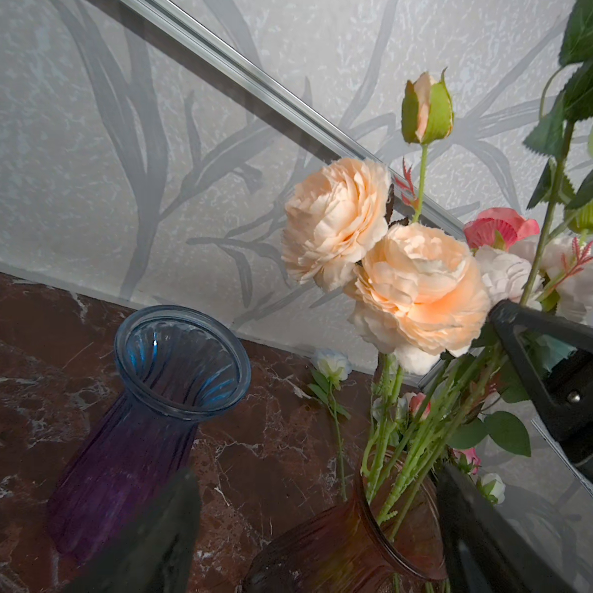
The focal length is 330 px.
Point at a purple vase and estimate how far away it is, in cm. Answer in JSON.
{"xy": [182, 359], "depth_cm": 28.8}
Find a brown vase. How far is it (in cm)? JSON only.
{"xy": [336, 554], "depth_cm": 27.8}
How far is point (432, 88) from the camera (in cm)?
15.0
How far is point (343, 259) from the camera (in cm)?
17.4
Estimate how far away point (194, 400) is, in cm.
29.1
